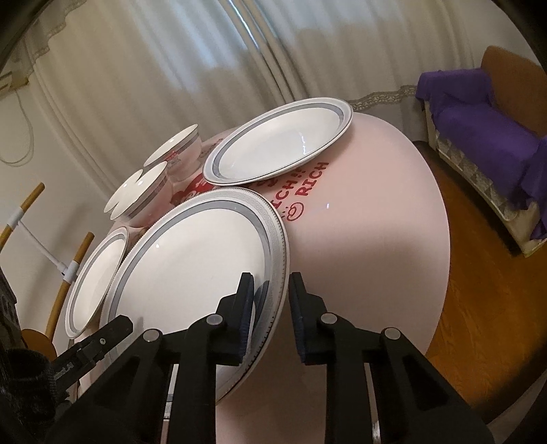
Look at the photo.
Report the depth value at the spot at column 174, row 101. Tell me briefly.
Estimated at 76.8 centimetres.
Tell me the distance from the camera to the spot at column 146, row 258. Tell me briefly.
Close to 17.9 centimetres.
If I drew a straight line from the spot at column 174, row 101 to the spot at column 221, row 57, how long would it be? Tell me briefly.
Roughly 28.8 centimetres.
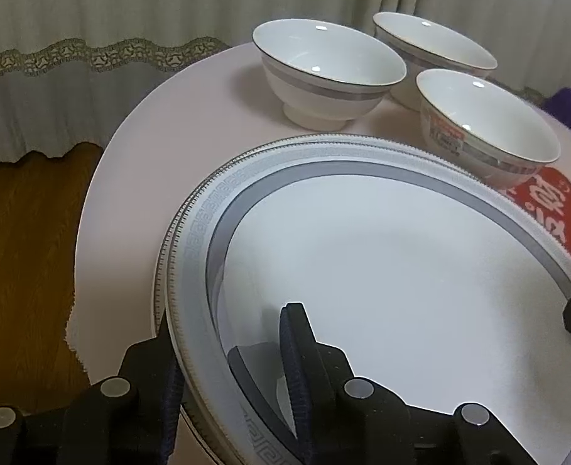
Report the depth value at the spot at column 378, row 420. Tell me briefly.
Estimated at 6.9 centimetres.
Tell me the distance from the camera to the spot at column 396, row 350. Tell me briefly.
Close to 14.6 centimetres.
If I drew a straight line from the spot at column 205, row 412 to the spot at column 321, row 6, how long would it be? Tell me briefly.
Roughly 97.7 centimetres.
